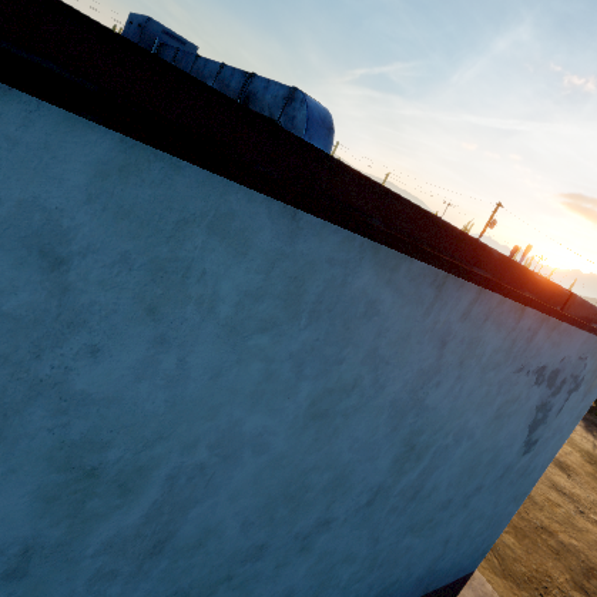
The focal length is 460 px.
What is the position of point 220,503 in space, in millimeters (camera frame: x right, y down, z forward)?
(-443, 1184, 2777)

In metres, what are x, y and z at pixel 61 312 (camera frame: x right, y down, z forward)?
(-0.84, 0.04, 1.72)

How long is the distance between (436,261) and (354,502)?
7.05ft

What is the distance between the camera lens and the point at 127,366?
1979 millimetres

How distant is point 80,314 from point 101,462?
79 centimetres

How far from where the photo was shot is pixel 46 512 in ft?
7.07

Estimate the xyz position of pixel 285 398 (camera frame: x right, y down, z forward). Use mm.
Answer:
(-62, 551, 2608)

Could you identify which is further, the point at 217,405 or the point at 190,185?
the point at 217,405

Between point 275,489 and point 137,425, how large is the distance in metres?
1.21

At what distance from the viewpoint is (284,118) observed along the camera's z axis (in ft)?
15.9

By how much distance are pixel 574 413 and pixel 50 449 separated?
616 cm

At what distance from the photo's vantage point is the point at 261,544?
3.25 metres

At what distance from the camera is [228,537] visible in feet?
9.84

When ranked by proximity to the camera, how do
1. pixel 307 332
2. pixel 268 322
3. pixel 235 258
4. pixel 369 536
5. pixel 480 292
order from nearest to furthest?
1. pixel 235 258
2. pixel 268 322
3. pixel 307 332
4. pixel 480 292
5. pixel 369 536

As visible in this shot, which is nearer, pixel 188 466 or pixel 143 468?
pixel 143 468

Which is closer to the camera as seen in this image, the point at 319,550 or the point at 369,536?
the point at 319,550

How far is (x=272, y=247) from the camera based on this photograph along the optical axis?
80.3 inches

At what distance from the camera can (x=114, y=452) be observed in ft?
7.14

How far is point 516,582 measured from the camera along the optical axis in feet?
27.9

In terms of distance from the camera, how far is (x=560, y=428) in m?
5.83

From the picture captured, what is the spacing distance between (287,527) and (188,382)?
5.65ft

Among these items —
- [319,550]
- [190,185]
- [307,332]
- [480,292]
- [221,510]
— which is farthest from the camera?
[319,550]

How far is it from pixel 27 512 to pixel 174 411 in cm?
69
